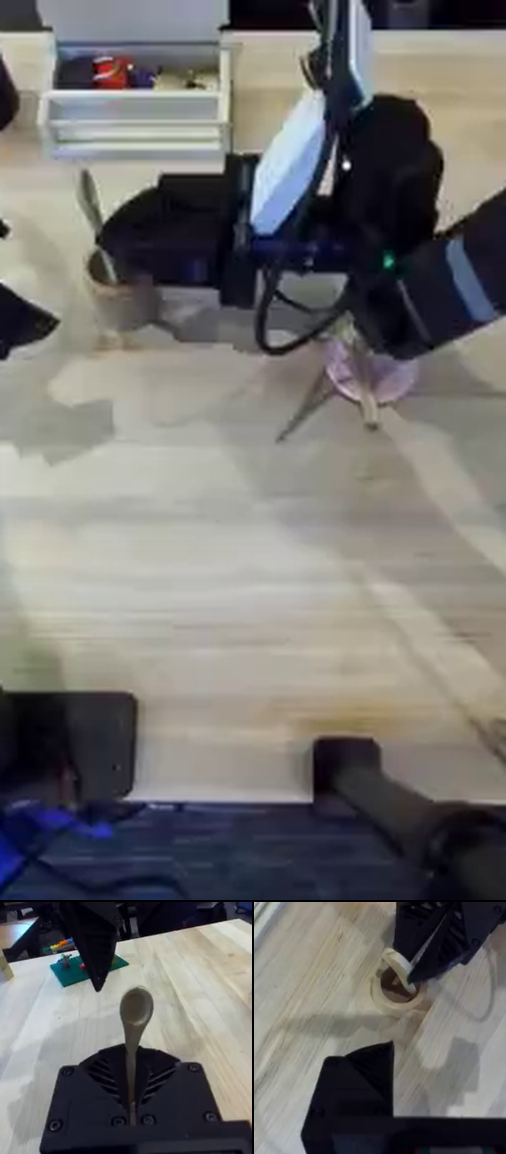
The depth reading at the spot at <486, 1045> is 333 millimeters.
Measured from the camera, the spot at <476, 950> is 214 millimeters away.
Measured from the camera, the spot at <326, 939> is 330 millimeters away.
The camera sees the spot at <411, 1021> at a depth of 330 millimeters.
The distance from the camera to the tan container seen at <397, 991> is 303 millimeters.
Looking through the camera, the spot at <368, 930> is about 334 millimeters away.
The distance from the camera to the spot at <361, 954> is 331 millimeters.
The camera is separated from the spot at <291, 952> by 327 millimeters.
